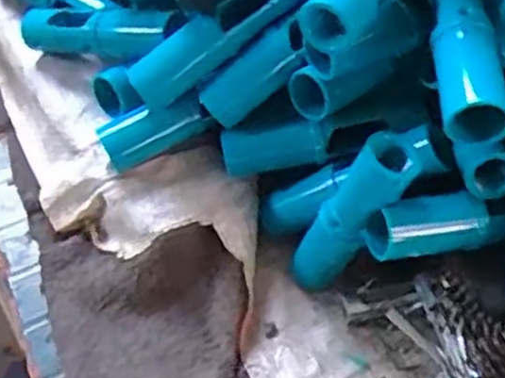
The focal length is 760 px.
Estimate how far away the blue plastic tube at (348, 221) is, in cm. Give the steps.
Opposite edges: (408, 133), (294, 279)
Actual size ≈ 10.1 cm
Size in the image = √((408 − 294)² + (279 − 133)²) = 185 px
Distance = focal length × actual size ÷ size in the image = 760 × 10.1 ÷ 185 = 41.5 cm
